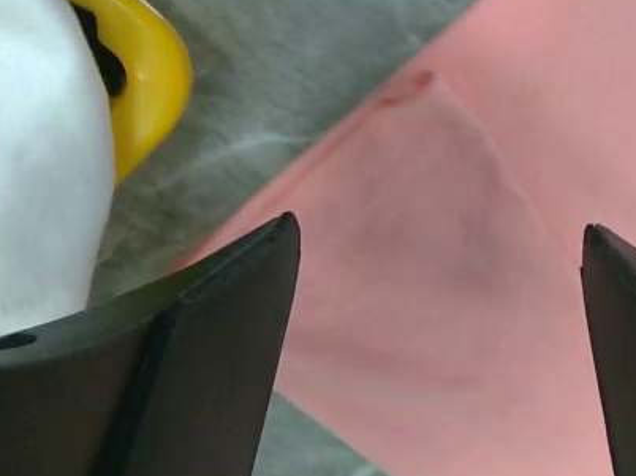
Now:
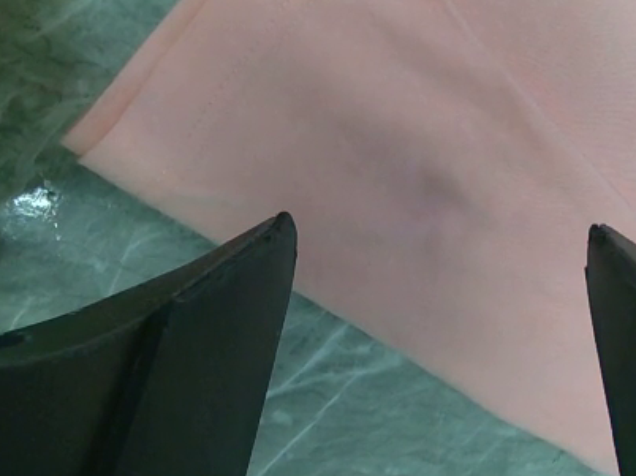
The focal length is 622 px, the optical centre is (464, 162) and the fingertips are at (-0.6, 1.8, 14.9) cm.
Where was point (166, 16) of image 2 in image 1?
[266, 183]
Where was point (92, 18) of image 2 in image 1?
[201, 180]
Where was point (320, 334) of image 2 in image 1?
[348, 469]
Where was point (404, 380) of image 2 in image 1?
out of view
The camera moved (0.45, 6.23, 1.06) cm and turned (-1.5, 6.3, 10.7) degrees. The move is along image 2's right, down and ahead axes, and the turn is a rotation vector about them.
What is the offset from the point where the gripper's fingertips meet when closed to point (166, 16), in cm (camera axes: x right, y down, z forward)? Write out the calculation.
In image 1: (266, 183)
Lens distortion: small
With the camera's turn undone = (266, 183) rotated by (1.5, -6.3, -10.7) degrees = (195, 212)
Parallax in y = 212 - 16 = 196 px
Pixels from centre = 212 - 162 = 50 px
Depth = (focal length * move down - pixels from centre * move ahead) / parallax = (622 * 6.23 - 50 * 1.06) / 196 = (3875.06 - 53) / 196 = 3822.06 / 196 = 19.5 cm
Right of the camera = (x - centre x) * depth / focal length = (166 - 464) * 19.5 / 622 = -9.3 cm
Down from the camera = (y - centre y) * depth / focal length = (16 - 162) * 19.5 / 622 = -4.6 cm
From the fingertips = (right, down, depth) - fingertips = (-9.3, -4.6, 19.5) - (-0.6, 1.8, 14.9) = (-8.7, -6.4, 4.6) cm
Between the fingers? no
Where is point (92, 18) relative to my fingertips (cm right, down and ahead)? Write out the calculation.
In image 1: (201, 180)
Lens distortion: small
With the camera's turn undone = (201, 180) rotated by (1.5, -6.3, -10.7) degrees = (124, 222)
Parallax in y = 222 - 18 = 204 px
Pixels from centre = 222 - 162 = 60 px
Depth = (focal length * move down - pixels from centre * move ahead) / parallax = (622 * 6.23 - 60 * 1.06) / 204 = (3875.06 - 63.6) / 204 = 3811.46 / 204 = 18.7 cm
Right of the camera = (x - centre x) * depth / focal length = (92 - 464) * 18.7 / 622 = -11.2 cm
Down from the camera = (y - centre y) * depth / focal length = (18 - 162) * 18.7 / 622 = -4.3 cm
From the fingertips = (right, down, depth) - fingertips = (-11.2, -4.3, 18.7) - (-0.6, 1.8, 14.9) = (-10.6, -6.1, 3.8) cm
Between the fingers? no
